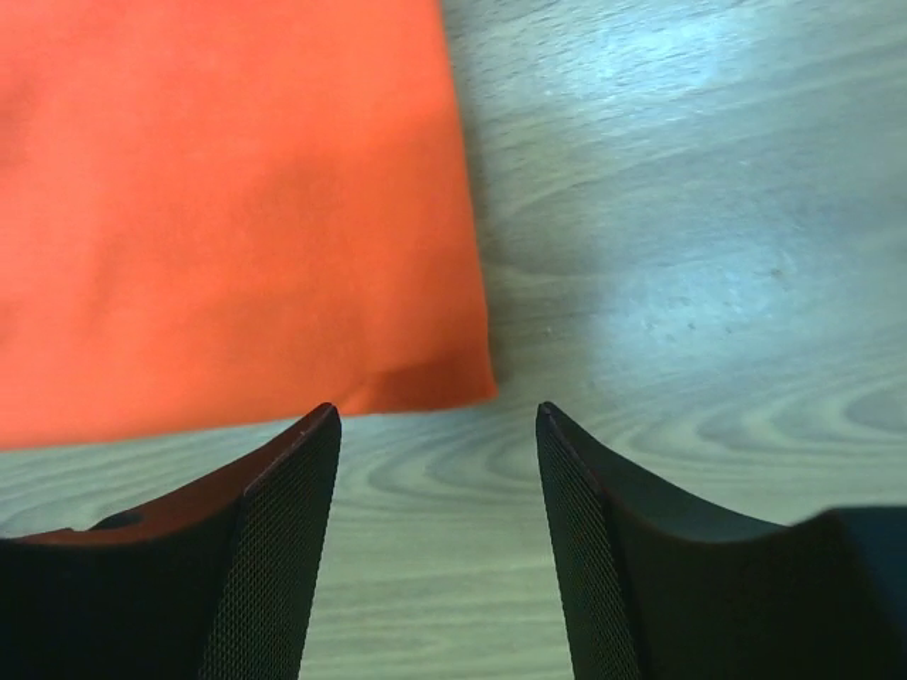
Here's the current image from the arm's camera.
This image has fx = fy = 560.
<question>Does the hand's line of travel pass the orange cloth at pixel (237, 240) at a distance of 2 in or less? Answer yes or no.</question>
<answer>No</answer>
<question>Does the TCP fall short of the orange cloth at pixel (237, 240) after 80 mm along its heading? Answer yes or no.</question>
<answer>No</answer>
